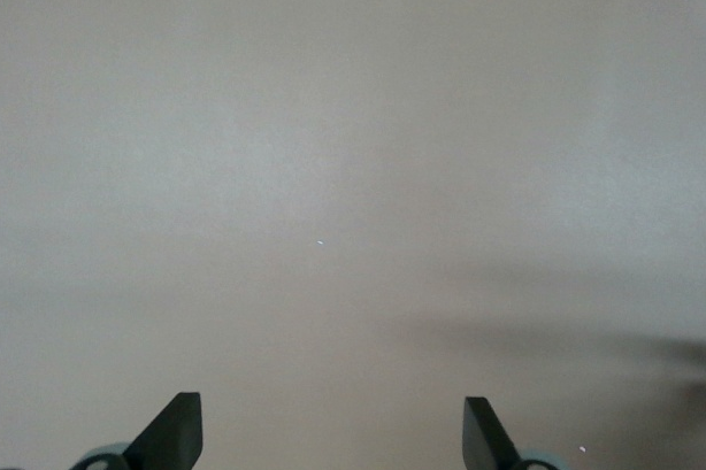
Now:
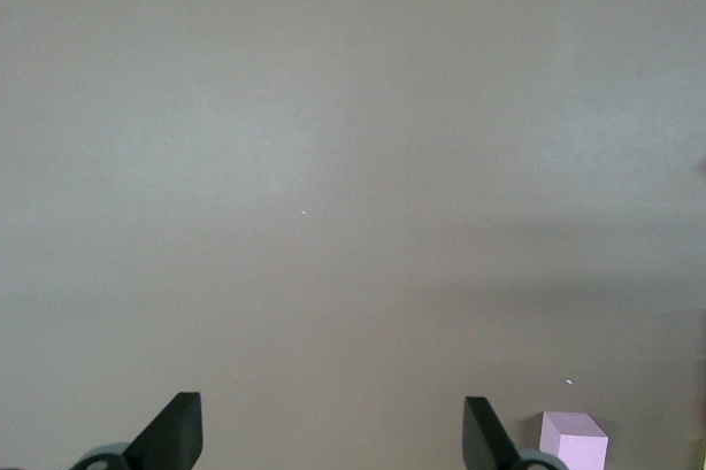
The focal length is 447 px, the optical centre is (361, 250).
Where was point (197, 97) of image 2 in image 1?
[222, 111]
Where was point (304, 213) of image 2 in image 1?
[320, 243]
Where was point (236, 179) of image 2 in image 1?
[253, 201]
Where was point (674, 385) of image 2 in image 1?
[695, 464]
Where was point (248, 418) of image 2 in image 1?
[236, 457]
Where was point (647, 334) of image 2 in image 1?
[669, 406]
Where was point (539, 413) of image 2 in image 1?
out of view
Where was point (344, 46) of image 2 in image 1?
[380, 76]
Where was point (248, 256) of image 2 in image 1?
[257, 283]
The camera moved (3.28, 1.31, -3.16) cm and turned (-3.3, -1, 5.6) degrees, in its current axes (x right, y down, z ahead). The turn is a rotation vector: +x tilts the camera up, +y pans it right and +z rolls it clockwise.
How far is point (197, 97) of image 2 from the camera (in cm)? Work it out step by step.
Match in image 1: (222, 111)
Lens distortion: small
Without the rotation = (222, 111) rotated by (3.3, 1, -5.6) degrees = (214, 97)
Parallax in x = 214 - 197 = 17 px
Pixels from centre = 214 - 361 = -147 px
Depth = (focal length * move right - pixels from centre * move ahead) / parallax = (447 * 3.28 - (-147) * (-3.16)) / 17 = (1466.16 - 464.52) / 17 = 1001.64 / 17 = 58.9 cm
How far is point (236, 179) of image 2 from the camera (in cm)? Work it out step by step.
Match in image 1: (253, 201)
Lens distortion: small
Without the rotation = (253, 201) rotated by (3.3, 1, -5.6) degrees = (255, 186)
Parallax in x = 255 - 236 = 19 px
Pixels from centre = 255 - 361 = -106 px
Depth = (focal length * move right - pixels from centre * move ahead) / parallax = (447 * 3.28 - (-106) * (-3.16)) / 19 = (1466.16 - 334.96) / 19 = 1131.2 / 19 = 59.5 cm
